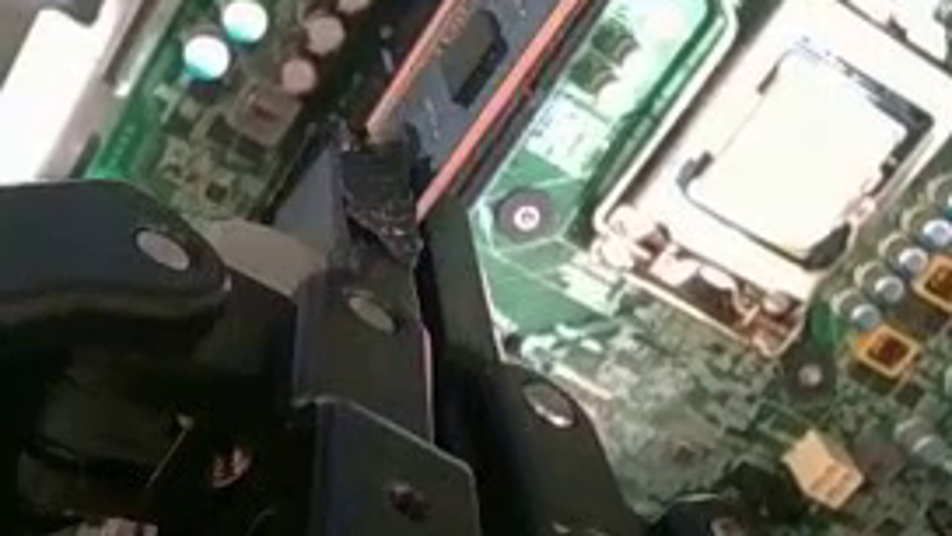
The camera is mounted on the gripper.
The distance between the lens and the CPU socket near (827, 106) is 0.27 metres.
